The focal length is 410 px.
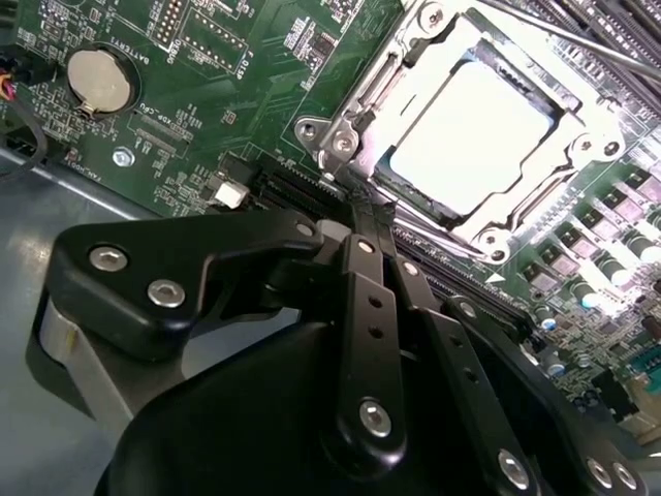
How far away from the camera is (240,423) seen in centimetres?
6.1

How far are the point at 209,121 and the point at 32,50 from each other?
0.06m

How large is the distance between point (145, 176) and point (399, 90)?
99 millimetres

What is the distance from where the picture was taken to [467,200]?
0.15 meters

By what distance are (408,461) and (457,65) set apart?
112mm

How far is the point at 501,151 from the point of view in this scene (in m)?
0.14

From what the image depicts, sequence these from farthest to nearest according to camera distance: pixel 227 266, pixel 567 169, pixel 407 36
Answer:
1. pixel 567 169
2. pixel 407 36
3. pixel 227 266

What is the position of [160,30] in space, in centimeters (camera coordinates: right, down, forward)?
(-5.3, -6.8, 12.9)

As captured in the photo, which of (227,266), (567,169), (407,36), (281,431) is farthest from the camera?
(567,169)

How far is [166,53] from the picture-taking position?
13.3cm

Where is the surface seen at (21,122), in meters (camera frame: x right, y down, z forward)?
(-0.110, -0.044, 0.145)

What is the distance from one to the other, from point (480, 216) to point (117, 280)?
12.8 centimetres

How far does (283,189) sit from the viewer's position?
15.4 cm

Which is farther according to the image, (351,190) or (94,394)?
(351,190)

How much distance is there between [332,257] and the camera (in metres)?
0.12

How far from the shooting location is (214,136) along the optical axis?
147 mm

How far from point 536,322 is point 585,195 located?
0.201 ft

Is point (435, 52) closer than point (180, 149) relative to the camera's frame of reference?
Yes

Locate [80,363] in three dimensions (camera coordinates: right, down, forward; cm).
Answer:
(-4.4, 2.1, 7.2)

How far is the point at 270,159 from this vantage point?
150mm

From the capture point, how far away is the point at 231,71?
0.14m

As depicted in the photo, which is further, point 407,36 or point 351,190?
point 351,190

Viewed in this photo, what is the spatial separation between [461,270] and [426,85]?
0.08 meters
